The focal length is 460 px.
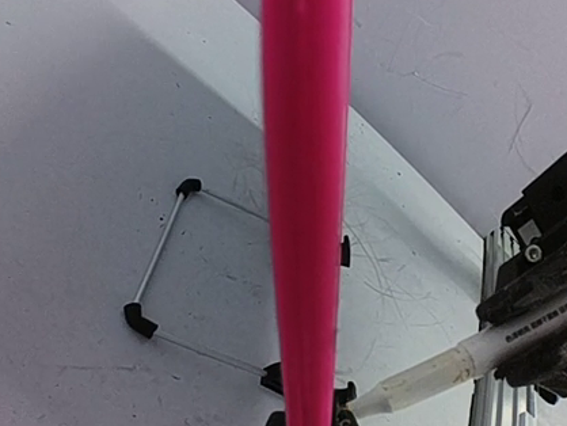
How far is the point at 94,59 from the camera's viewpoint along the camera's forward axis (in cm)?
42.5

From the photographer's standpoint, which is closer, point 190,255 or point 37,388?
point 37,388

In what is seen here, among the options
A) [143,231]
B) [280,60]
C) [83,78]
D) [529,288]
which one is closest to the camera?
[280,60]

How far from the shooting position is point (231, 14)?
71.2 cm

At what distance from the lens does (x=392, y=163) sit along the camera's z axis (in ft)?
2.338

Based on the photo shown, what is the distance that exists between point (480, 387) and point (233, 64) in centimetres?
51.0

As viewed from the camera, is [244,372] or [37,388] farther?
[244,372]

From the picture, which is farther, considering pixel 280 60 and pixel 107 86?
pixel 107 86

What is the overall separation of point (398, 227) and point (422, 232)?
2.22 inches

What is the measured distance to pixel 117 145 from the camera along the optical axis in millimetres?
374

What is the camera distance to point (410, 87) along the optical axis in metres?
0.728

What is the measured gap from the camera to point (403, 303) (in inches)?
19.04

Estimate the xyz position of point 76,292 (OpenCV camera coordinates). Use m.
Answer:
(-0.132, 0.051, 0.272)

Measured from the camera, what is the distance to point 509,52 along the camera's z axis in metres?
0.636

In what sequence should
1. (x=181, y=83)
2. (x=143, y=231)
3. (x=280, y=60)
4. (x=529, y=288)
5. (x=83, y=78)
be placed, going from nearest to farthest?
(x=280, y=60)
(x=529, y=288)
(x=143, y=231)
(x=83, y=78)
(x=181, y=83)

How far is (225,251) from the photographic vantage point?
0.376 meters

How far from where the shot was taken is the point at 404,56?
71.2cm

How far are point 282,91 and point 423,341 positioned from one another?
47.3 centimetres

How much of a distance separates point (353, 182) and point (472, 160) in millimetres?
270

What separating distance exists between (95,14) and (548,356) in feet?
1.788

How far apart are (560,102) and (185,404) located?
0.685m

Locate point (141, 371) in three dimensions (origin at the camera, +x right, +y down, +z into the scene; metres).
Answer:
(-0.088, 0.097, 0.266)

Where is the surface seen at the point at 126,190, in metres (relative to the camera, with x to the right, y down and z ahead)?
(-0.124, -0.017, 0.351)
